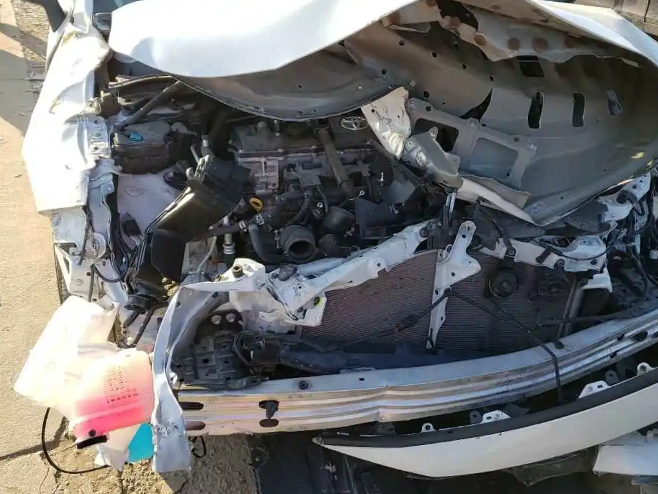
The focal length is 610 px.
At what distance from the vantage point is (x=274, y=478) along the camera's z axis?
2253mm

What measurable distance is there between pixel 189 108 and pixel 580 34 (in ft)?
4.28

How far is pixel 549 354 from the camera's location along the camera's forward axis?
6.59 ft

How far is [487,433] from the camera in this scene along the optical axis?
1.77 meters

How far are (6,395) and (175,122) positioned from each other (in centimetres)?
150

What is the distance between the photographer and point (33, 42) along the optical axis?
21.5ft

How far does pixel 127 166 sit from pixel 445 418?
134 cm

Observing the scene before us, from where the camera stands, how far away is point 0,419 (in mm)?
2638

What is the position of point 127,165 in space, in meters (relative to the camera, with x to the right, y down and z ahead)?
(-0.66, -0.27, 2.04)

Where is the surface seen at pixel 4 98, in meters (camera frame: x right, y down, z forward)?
(-2.75, -1.25, 5.33)

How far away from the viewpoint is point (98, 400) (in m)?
1.76

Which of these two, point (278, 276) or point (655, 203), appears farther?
point (655, 203)

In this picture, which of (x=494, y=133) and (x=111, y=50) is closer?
(x=494, y=133)

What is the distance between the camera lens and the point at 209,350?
1.91 metres

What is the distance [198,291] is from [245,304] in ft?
0.52

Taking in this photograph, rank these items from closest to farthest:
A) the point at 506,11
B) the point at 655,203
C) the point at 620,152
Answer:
the point at 506,11 → the point at 620,152 → the point at 655,203

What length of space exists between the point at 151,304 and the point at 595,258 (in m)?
1.46

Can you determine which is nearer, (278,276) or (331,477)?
(278,276)

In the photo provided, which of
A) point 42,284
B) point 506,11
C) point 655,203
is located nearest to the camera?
point 506,11

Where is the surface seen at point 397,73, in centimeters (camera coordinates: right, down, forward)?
(22, -56, 196)

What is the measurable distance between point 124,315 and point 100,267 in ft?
0.52

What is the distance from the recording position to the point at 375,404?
1.87m

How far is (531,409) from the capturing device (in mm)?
2037
